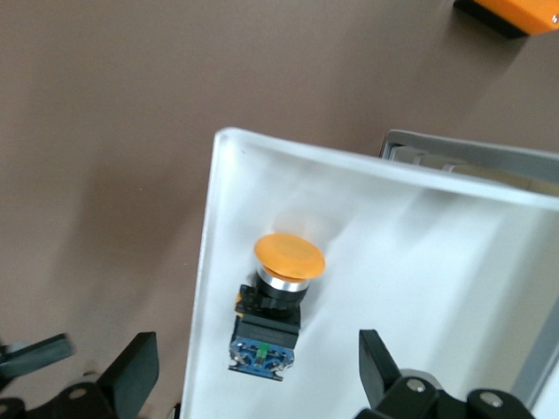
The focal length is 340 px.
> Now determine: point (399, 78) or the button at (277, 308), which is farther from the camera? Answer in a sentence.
Comparing the button at (277, 308) and point (399, 78), the more distant object is point (399, 78).
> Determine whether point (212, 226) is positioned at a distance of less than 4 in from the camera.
no
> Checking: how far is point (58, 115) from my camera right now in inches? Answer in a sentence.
Point (58, 115) sits 15.0 in from the camera.
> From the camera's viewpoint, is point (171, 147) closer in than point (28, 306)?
yes
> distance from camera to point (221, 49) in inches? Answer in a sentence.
From where the picture was taken, point (221, 49) is about 14.2 in away.
